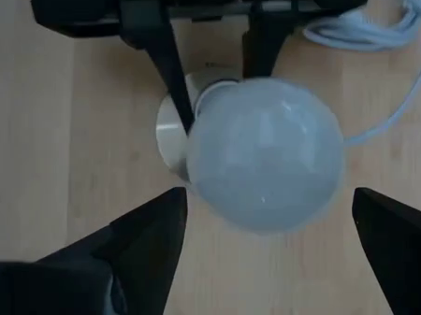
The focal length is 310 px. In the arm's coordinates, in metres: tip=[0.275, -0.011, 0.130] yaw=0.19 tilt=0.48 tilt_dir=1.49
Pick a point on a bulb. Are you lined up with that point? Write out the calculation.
Bulb: at (266, 156)
Going straight down, the gripper lands at: (270, 200)
Offset right in the image ≈ -0.003 m
Offset up in the image ≈ 0.016 m
Image right, in the arm's axes = (cos(yaw), sin(yaw)) = (cos(0.19), sin(0.19)) = (0.982, 0.189)
Image up, in the arm's axes = (-sin(yaw), cos(yaw)) = (-0.189, 0.982)
Move = offset right × image right + offset up × image up = -0.003 × (0.982, 0.189) + 0.016 × (-0.189, 0.982) = (-0.006, 0.015) m
New position = tip + move = (0.275, -0.011) + (-0.006, 0.015) = (0.269, 0.004) m
Distance to move = √((-0.006)² + 0.015²) = 0.016 m
Lined up (within 0.02 m)? 0.016 < 0.02, so yes
